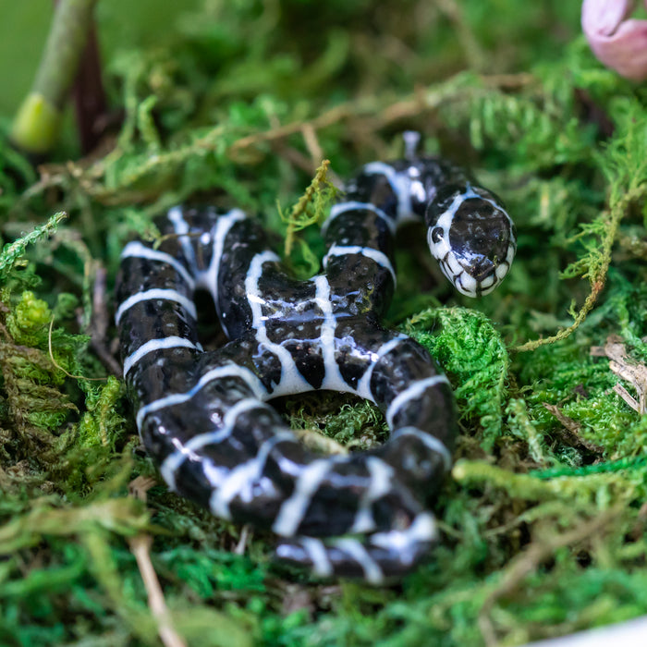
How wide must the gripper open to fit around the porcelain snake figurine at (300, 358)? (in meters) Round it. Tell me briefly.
About 0.04 m.
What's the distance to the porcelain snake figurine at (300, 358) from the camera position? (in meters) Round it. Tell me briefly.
The porcelain snake figurine at (300, 358) sits about 0.12 m away.
